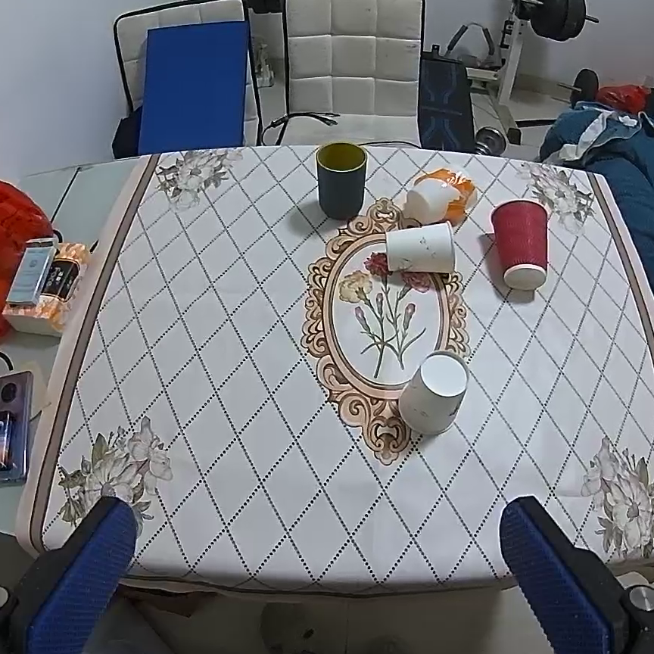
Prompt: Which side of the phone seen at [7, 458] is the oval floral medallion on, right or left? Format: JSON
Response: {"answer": "right"}

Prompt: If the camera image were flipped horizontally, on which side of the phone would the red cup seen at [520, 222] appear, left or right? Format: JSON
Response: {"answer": "left"}

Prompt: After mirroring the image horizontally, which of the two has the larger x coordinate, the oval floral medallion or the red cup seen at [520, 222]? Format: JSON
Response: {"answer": "the oval floral medallion"}

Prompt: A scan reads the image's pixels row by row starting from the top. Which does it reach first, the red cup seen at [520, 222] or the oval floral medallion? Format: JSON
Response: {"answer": "the red cup"}

